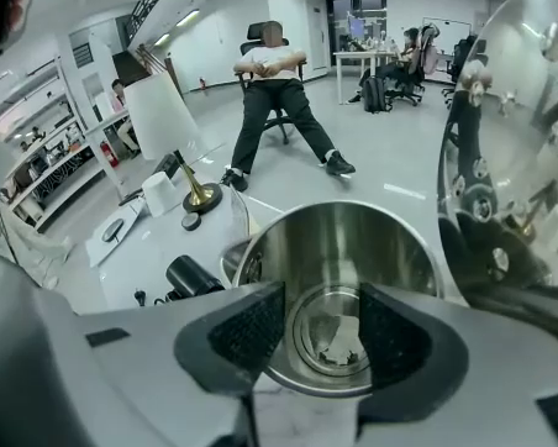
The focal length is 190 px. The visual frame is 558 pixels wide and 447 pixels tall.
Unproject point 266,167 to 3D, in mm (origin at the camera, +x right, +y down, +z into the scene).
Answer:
(-117, -462, 1519)

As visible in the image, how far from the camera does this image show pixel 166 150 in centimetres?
39.9

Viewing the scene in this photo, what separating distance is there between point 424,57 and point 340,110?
1.483 metres

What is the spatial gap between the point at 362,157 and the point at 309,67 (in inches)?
175.10

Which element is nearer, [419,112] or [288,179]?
[288,179]

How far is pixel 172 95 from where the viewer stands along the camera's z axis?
0.353m

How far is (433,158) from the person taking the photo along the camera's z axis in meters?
1.114

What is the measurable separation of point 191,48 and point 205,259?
21.553 feet

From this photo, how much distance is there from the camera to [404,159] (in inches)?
46.86

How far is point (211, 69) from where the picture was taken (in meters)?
4.304

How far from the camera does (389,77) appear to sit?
183.7 cm

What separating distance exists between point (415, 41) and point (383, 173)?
7.676 feet

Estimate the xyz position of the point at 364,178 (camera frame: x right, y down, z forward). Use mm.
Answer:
(589, -307, 1166)

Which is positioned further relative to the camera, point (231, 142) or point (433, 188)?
point (231, 142)

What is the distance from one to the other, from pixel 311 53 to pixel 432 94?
3397mm

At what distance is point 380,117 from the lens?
70.38 inches

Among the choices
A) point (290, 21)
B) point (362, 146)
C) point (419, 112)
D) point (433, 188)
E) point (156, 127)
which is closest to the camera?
point (156, 127)

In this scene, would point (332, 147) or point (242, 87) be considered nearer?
point (332, 147)

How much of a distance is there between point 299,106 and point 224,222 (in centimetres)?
118.9

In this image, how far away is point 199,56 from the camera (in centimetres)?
405.3

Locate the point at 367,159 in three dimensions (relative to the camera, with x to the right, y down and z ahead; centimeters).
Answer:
(68.9, -49.9, 129.6)

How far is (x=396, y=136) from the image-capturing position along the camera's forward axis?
1439 mm

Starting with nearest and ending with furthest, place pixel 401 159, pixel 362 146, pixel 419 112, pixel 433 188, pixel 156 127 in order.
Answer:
pixel 156 127
pixel 433 188
pixel 401 159
pixel 362 146
pixel 419 112
